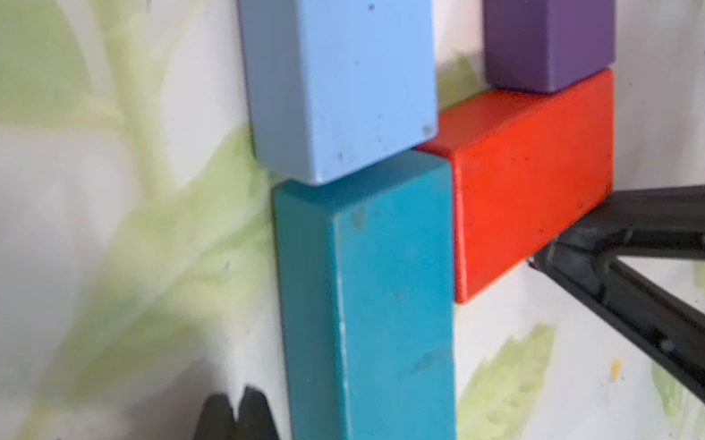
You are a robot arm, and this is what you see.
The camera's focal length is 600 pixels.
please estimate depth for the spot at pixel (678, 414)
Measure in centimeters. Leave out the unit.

27.8

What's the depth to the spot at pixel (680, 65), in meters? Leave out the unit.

0.215

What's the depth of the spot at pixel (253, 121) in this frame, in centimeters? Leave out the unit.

9.5

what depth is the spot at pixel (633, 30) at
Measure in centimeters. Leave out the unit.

18.7

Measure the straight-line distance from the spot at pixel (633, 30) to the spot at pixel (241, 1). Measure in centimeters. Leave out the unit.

14.1

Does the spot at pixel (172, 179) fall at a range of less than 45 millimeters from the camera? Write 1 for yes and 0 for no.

0

